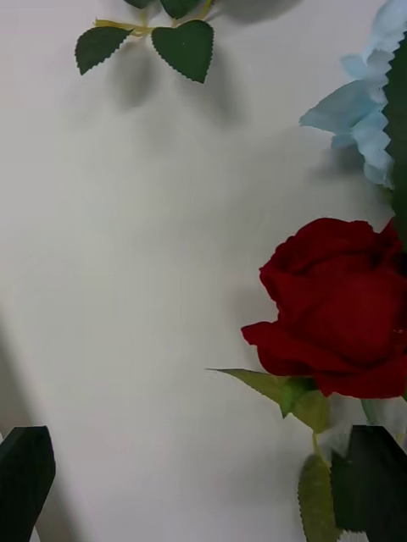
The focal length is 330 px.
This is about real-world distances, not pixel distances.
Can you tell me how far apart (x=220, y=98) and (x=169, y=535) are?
271mm

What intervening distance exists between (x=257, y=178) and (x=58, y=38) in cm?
15.6

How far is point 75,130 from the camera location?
209 mm

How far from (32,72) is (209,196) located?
14.2cm

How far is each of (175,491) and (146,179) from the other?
195 millimetres

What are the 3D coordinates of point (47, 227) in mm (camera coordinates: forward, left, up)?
(214, 99, 28)

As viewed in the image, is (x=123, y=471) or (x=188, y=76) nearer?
(x=188, y=76)

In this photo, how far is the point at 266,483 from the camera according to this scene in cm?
19.6

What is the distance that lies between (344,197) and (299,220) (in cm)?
2.7

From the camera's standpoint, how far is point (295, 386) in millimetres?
186

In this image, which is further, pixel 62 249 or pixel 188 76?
pixel 62 249

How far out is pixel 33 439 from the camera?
95mm

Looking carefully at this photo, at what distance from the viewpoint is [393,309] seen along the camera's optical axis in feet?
0.406

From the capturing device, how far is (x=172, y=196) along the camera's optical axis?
7.85 inches

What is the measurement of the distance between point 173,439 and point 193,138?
0.184 metres

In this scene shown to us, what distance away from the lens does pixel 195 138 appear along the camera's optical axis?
0.644 ft

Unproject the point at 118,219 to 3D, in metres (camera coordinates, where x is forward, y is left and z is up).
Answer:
(0.206, 0.051, 0.032)

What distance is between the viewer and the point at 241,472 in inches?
7.81

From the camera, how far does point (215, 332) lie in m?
0.198

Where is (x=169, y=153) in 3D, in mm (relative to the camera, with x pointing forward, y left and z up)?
(199, 19, 71)
